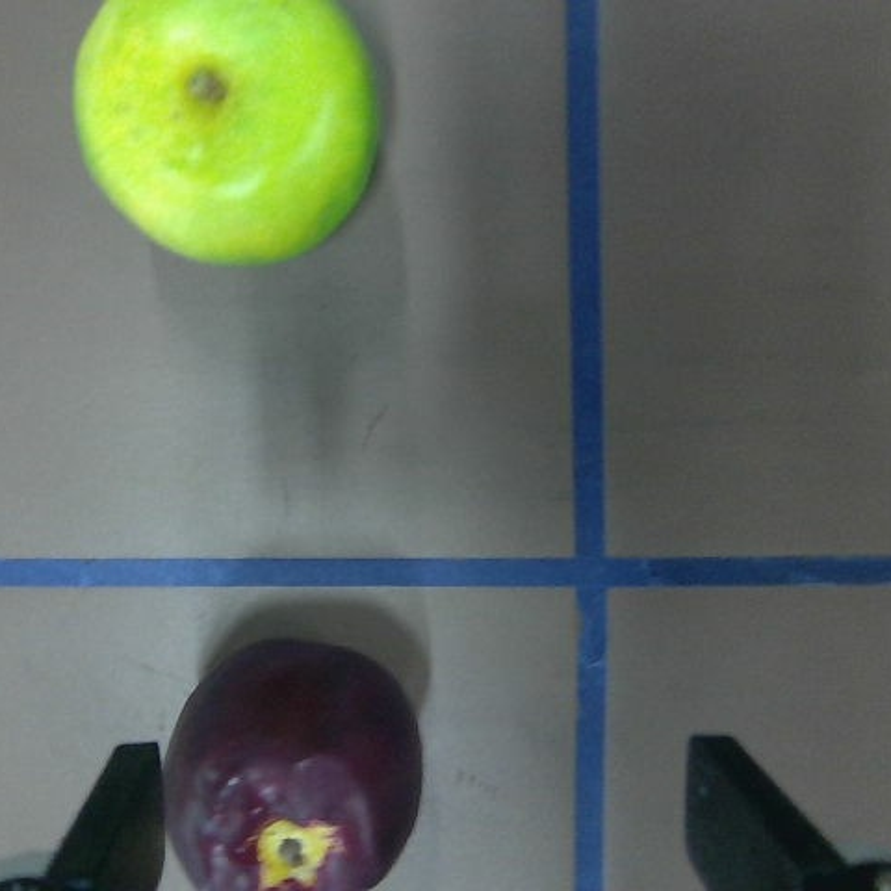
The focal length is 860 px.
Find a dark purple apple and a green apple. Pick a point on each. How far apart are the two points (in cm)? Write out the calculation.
Dark purple apple: at (296, 743), depth ≈ 22.8 cm
Green apple: at (229, 116), depth ≈ 21.4 cm
Difference across the image ≈ 16.1 cm
Depth difference = 22.8 - 21.4 = 1.4 cm
Distance = √(difference across the image² + depth difference²) = √(16.1² + 1.4²) = 16.2 cm
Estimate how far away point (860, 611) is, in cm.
27.7
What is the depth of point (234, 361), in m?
0.276
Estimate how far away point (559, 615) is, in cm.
28.1
